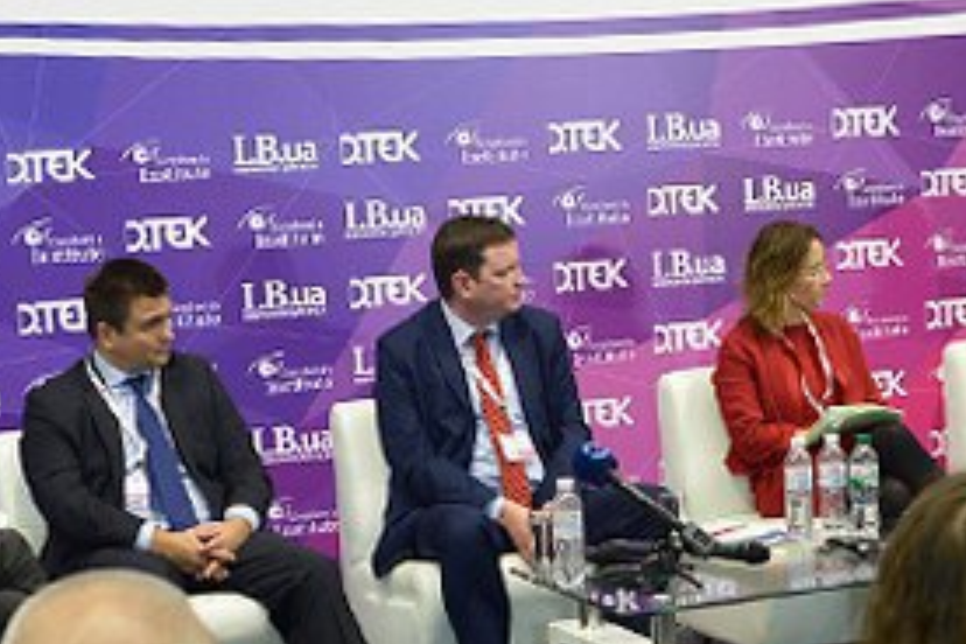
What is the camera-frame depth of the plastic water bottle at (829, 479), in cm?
508.2
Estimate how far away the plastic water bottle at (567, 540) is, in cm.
463.1
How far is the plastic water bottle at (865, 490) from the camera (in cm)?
493.4
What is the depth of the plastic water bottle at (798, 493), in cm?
502.7
